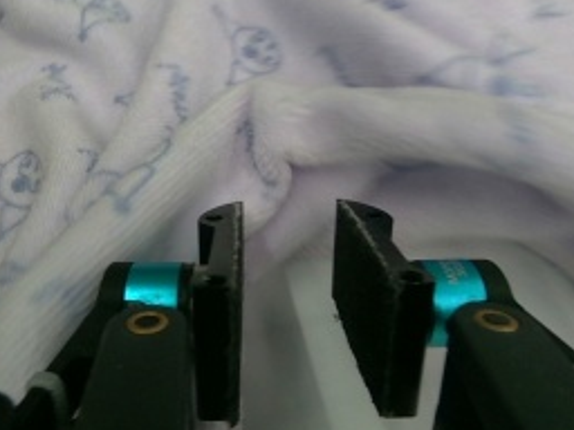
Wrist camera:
Measured from the camera, pixel (x=218, y=379) is 8 centimeters away.
The direct distance between the towel at (x=348, y=115) and pixel (x=274, y=5) works out to 6 centimeters.
The estimated depth of pixel (x=90, y=341) from the camera is 7 centimeters.
The real-world distance between pixel (x=501, y=189) and pixel (x=119, y=10) is approximately 14 centimeters.
From the viewpoint, pixel (x=274, y=5) is farther than the towel at (x=348, y=115) by approximately 4 centimeters.
In this image, the depth of pixel (x=180, y=142) is roughly 13 centimeters.
Seen from the camera, pixel (x=501, y=189) lies at a depth of 13 centimeters.
